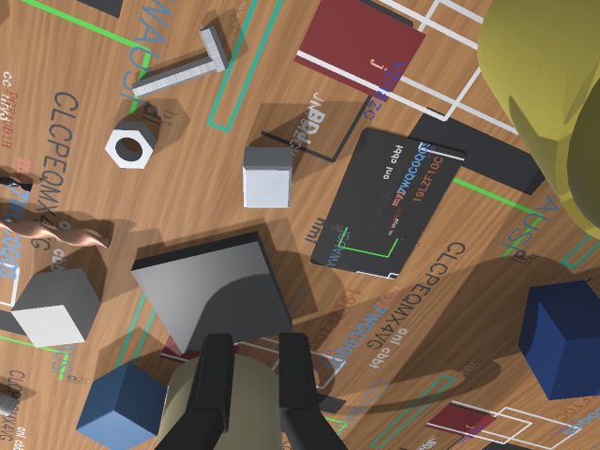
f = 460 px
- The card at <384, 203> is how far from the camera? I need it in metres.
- 0.243 meters
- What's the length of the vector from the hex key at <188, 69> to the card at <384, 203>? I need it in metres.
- 0.118 meters
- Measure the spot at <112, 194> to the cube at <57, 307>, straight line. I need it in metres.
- 0.068 meters
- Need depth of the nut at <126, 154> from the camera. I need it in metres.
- 0.213 meters
